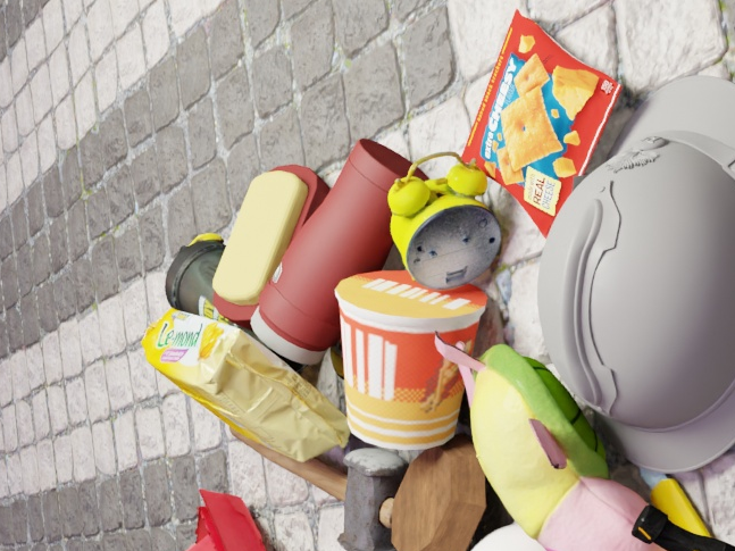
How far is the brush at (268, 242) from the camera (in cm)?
103.7
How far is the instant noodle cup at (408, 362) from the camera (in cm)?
88.0
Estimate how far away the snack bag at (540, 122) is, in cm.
79.6
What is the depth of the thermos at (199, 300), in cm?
111.7
